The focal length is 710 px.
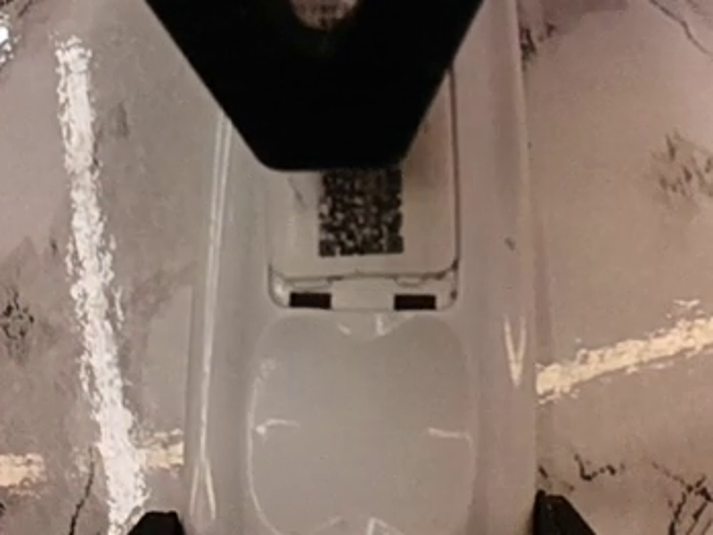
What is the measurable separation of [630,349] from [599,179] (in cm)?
3.0

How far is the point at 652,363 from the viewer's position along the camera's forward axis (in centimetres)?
11.1

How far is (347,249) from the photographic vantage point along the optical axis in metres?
0.09

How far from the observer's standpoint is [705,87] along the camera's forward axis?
122mm

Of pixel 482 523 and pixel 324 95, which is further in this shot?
pixel 482 523

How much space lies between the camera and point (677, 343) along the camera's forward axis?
11.2 centimetres

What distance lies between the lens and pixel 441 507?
0.280ft

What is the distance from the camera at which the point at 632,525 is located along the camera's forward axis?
0.346ft

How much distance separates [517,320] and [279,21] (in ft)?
0.18

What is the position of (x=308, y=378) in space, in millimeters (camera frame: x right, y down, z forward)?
(-6, 14, 88)

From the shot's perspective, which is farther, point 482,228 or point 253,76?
point 482,228

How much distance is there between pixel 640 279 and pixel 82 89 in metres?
0.10

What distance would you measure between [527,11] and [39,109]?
0.09 metres

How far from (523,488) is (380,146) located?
2.05 inches

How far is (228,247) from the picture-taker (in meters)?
0.09

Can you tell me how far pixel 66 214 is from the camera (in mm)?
114

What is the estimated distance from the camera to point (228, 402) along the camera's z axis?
0.294ft

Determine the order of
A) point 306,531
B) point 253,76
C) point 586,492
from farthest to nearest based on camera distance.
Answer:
point 586,492
point 306,531
point 253,76

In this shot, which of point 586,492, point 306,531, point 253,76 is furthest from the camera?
point 586,492

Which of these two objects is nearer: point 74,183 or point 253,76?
point 253,76

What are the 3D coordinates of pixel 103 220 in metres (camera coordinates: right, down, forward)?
(-0.043, -0.007, 0.114)

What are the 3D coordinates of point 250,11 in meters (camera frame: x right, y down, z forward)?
(-0.009, -0.022, 0.058)

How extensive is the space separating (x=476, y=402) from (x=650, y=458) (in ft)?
0.14
